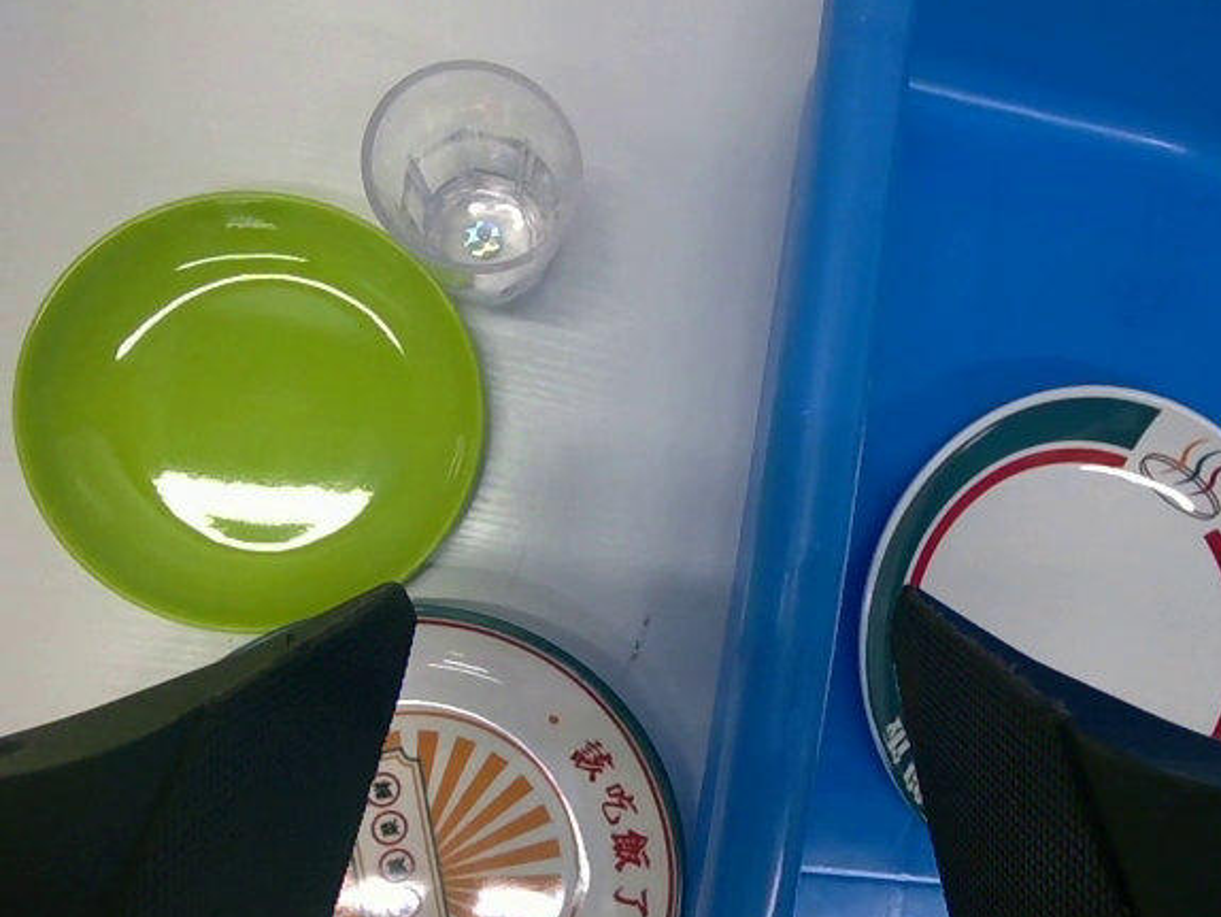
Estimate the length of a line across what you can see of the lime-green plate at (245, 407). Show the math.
True size ≈ 15.1 cm
Edges: (29, 486), (465, 327)
Size in the image = √((465 − 29)² + (486 − 327)²) = 464 px
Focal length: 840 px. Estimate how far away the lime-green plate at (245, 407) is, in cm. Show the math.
Distance from the camera = focal length × true size ÷ size in the image = 840 × 15.1 ÷ 464 = 27.3 cm
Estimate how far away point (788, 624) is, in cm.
18.1
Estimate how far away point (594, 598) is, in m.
0.32
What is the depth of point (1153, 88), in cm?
32.9
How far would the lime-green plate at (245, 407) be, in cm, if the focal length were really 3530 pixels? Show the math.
Distance from the camera = focal length × true size ÷ size in the image = 3530 × 15.1 ÷ 464 = 114.9 cm
